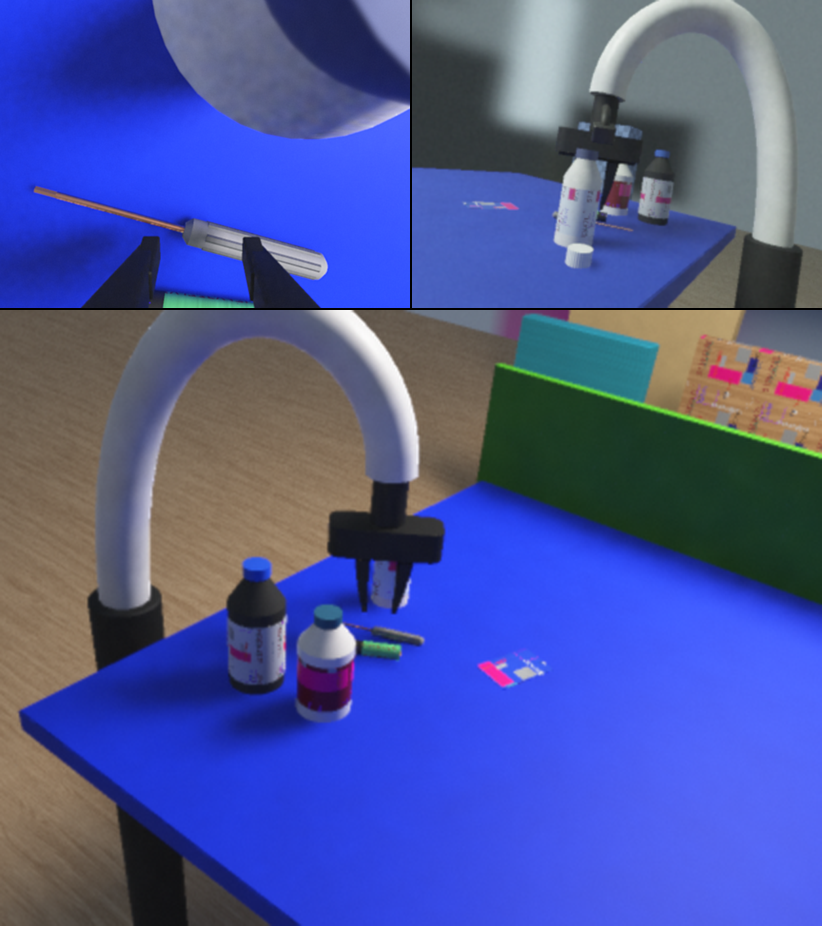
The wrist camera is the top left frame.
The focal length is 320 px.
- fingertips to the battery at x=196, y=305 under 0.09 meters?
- yep
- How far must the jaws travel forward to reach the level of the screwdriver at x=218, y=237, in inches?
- The screwdriver at x=218, y=237: 0.8 inches.
